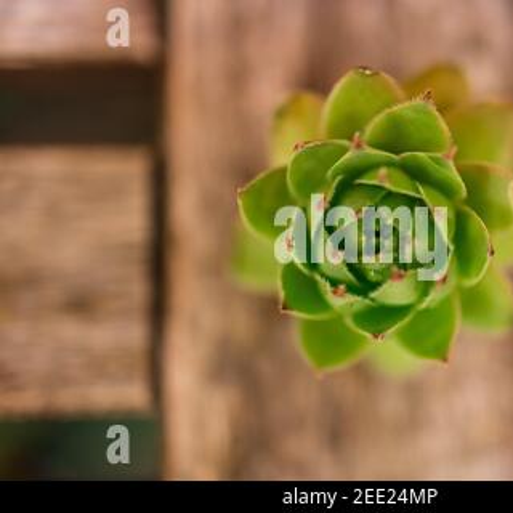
> Is the separation between the green succulent rosette at <393, 173> and the camera under 60 cm? Return a boolean.
true
> I'd like the distance from the camera to the succulent leaf at <358, 101>. [centimetres]
roughly 26.4 cm
> I want to know how far the outer leaf at <409, 129> is from the camera. [centimetres]
roughly 25.8 cm
> What depth does the camera see the spot at pixel <114, 56> at, in centimetres?
roughly 31.3 cm
> Distance of the spot at pixel <127, 292> from the lens, in centimetres?
roughly 31.0 cm
> Tell me how far into the scene the spot at pixel <339, 15> sits, measured from the camera. [centimetres]
roughly 30.5 cm
